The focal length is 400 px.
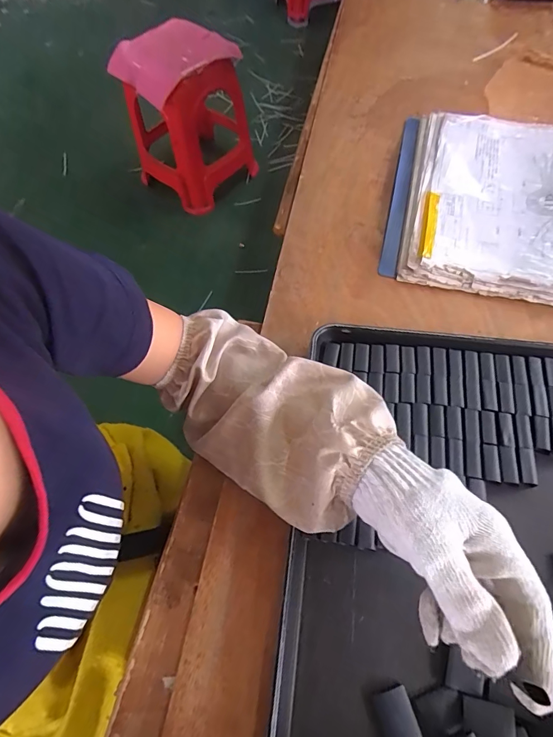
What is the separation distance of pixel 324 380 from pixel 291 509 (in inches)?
4.01

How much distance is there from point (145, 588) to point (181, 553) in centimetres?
7.7

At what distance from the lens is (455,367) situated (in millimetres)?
402

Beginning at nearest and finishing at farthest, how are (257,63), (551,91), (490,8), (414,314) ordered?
(414,314) → (551,91) → (490,8) → (257,63)

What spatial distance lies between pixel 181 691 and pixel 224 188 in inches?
65.70

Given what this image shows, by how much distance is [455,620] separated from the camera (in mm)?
217

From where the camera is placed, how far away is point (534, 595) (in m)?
0.221

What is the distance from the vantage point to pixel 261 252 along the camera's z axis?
146.6cm

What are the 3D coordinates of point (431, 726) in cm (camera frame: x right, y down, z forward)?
(10.9, 25.2, 28.3)

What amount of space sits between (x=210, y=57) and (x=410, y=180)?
111.3 cm

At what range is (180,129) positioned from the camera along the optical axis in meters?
1.317

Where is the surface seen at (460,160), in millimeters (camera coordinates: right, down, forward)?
(244, -275, 534)

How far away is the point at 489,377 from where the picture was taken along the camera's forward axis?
15.41 inches

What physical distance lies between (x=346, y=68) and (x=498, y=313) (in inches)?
20.89

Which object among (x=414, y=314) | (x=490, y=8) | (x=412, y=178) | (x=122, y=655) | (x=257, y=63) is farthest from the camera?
(x=257, y=63)

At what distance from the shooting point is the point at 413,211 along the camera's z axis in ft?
1.653

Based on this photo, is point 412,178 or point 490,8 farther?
point 490,8

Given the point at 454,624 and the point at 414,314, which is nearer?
the point at 454,624

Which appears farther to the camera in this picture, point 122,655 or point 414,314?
point 414,314

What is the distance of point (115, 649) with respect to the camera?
0.369m

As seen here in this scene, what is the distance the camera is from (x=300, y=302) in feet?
1.508

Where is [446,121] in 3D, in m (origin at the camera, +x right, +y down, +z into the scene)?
(0.239, -0.346, 0.565)

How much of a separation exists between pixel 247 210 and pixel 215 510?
145.0 cm
